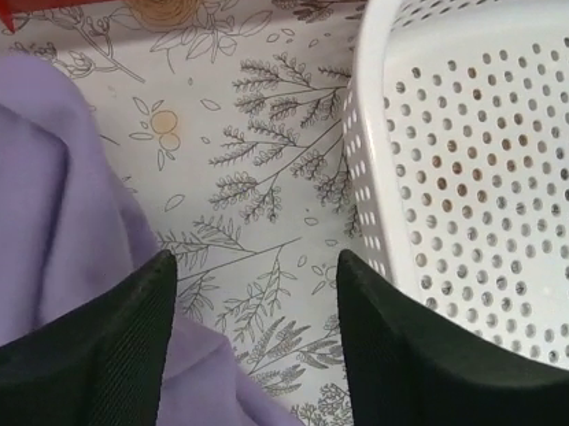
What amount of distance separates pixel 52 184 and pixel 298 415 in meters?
0.162

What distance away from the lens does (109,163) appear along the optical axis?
227 millimetres

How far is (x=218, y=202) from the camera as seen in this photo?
0.860 ft

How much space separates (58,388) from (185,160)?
7.86 inches

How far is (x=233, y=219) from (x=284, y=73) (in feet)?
0.256

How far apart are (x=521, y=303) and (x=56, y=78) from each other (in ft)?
0.849

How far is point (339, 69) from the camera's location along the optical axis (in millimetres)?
277

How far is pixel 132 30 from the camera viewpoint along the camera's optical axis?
25.1 cm

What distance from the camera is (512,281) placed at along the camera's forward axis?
0.297 m

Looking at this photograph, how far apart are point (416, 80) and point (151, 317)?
0.703ft

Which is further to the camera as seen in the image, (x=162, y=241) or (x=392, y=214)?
(x=162, y=241)

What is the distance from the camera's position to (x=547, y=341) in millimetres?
302

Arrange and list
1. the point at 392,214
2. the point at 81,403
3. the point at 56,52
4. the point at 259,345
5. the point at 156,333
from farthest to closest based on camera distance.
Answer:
the point at 259,345 → the point at 56,52 → the point at 392,214 → the point at 156,333 → the point at 81,403

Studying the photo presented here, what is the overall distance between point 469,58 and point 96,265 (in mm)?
217

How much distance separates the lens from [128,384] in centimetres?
9.7

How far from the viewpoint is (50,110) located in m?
0.212

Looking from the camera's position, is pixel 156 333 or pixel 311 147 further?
pixel 311 147

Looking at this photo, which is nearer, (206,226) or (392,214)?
(392,214)

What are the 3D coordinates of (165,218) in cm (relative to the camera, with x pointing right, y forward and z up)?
(-5.7, 25.6, -0.3)

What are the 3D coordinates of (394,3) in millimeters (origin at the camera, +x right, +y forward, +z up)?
(39, 190, 74)

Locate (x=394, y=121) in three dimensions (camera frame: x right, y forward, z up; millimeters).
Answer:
(56, 280, 48)

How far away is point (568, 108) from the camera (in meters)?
0.306

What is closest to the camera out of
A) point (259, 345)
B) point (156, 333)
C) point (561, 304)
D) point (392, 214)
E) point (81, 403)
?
point (81, 403)
